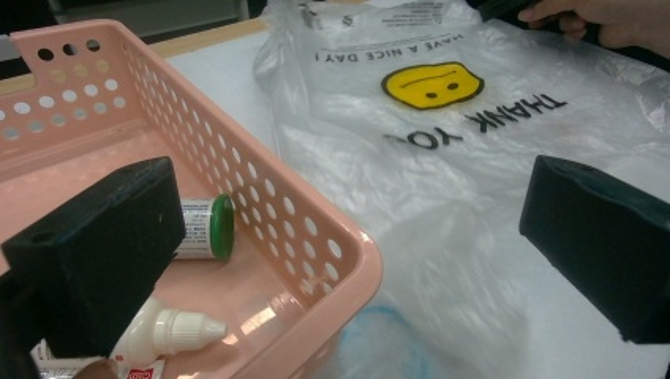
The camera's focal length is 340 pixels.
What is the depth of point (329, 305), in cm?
10.6
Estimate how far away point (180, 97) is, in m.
0.204
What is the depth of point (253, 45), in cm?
43.1
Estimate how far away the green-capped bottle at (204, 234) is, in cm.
18.5
